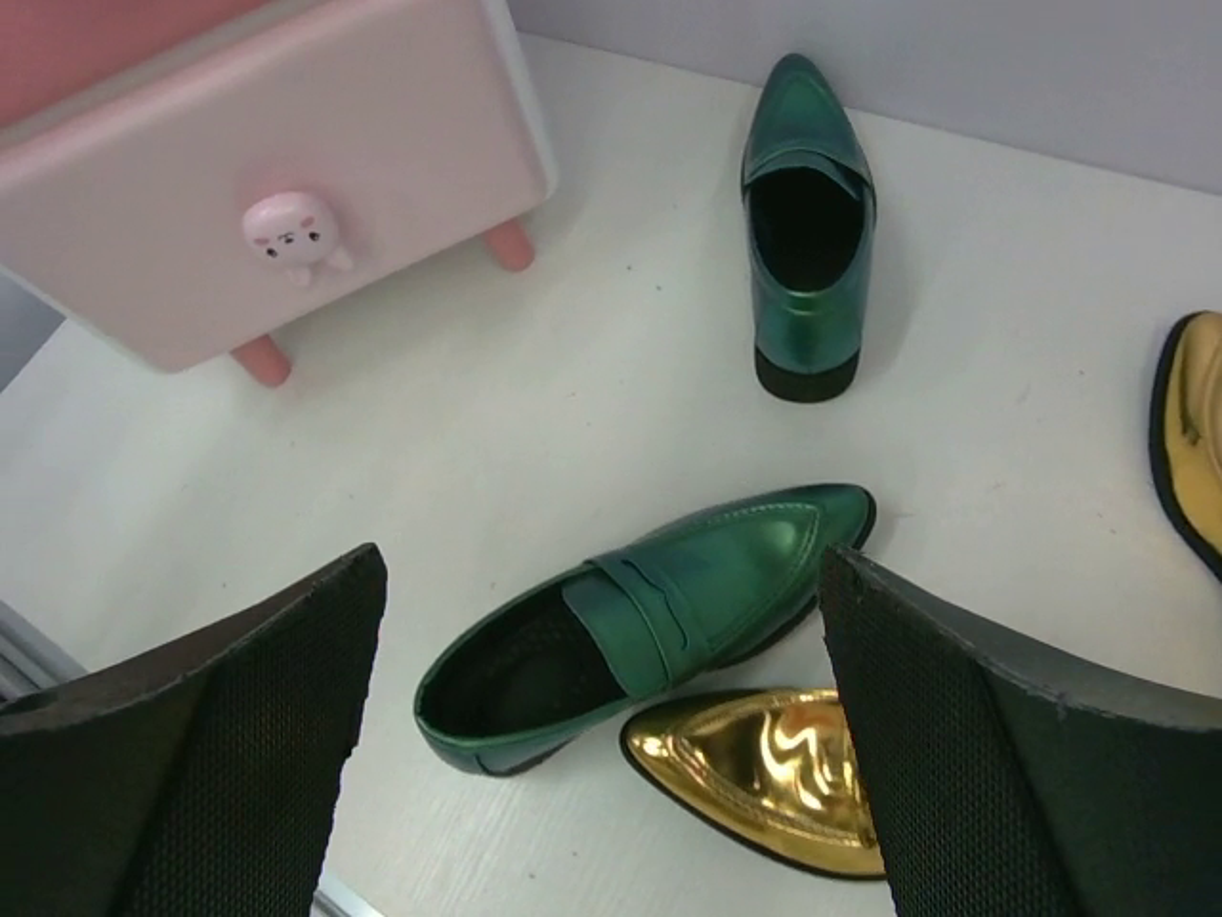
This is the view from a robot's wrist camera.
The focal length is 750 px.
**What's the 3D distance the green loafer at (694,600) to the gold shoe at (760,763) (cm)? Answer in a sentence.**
As the crow flies, the green loafer at (694,600) to the gold shoe at (760,763) is 9.3 centimetres.

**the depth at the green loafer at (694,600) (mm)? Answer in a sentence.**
Along the camera's viewing axis, the green loafer at (694,600) is 421 millimetres out.

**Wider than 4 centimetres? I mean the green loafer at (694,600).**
Yes

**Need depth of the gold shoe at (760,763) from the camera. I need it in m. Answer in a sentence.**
In this image, the depth of the gold shoe at (760,763) is roughly 0.402 metres.

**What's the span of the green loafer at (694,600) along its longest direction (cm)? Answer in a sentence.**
The longest side of the green loafer at (694,600) is approximately 28.7 centimetres.

